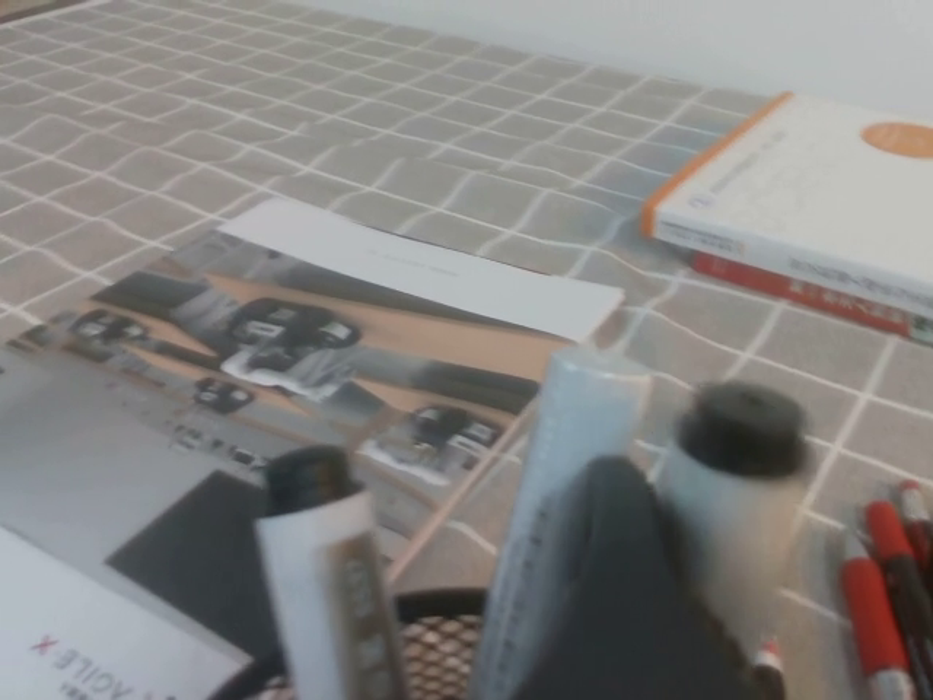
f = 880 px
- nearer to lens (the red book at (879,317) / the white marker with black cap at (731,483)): white marker with black cap
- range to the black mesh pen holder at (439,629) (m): 0.157
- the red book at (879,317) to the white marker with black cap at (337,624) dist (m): 0.331
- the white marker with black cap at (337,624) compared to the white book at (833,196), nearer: white marker with black cap
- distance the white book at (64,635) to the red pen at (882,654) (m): 0.231
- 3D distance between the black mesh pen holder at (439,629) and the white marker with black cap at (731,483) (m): 0.076
